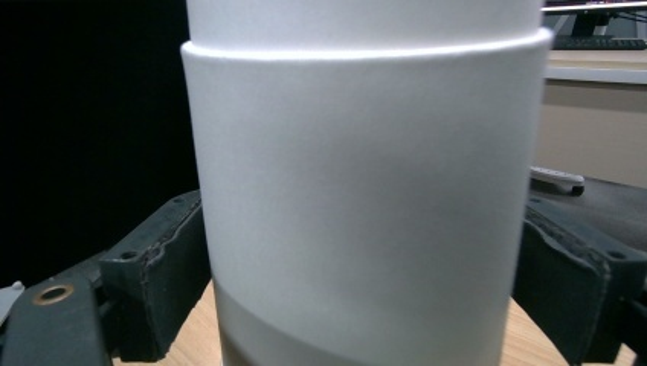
Of pixel (x=585, y=234) and pixel (x=620, y=211), the one sitting further away is pixel (x=620, y=211).
Of pixel (x=583, y=272) and pixel (x=580, y=98), the camera is closer to pixel (x=583, y=272).
The nearer to the camera, of pixel (x=147, y=324) and pixel (x=601, y=206), is pixel (x=147, y=324).
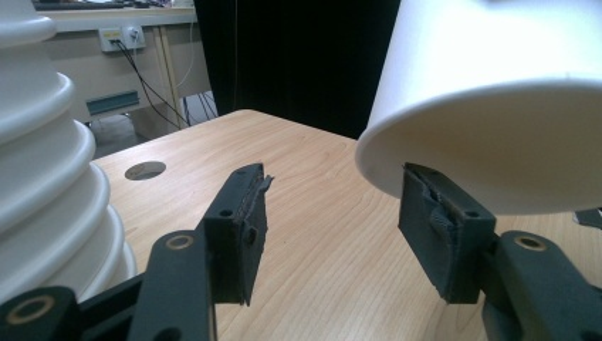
Of pixel (x=81, y=37) and pixel (x=117, y=310), the one sitting further away is pixel (x=81, y=37).
Of pixel (x=270, y=120) and pixel (x=249, y=230), the camera is closer to pixel (x=249, y=230).
The nearer to the camera, of pixel (x=570, y=255) and pixel (x=60, y=242), is pixel (x=60, y=242).
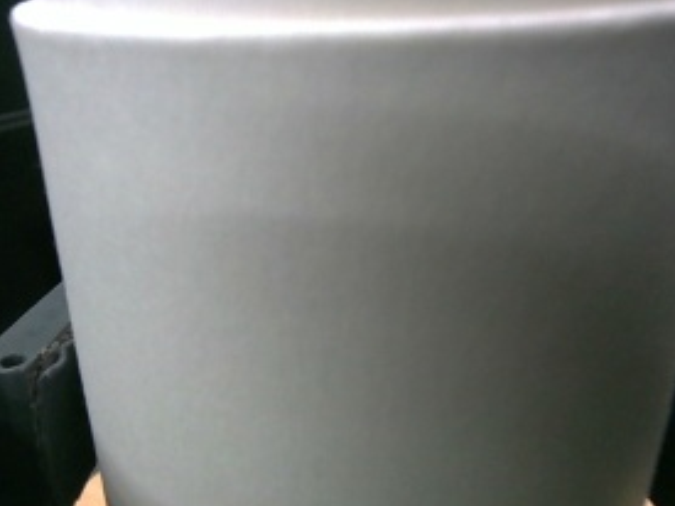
Of pixel (x=1, y=229) and pixel (x=354, y=391), the one sitting further away is pixel (x=1, y=229).
Of pixel (x=47, y=359) and pixel (x=45, y=239), the camera is closer to pixel (x=47, y=359).
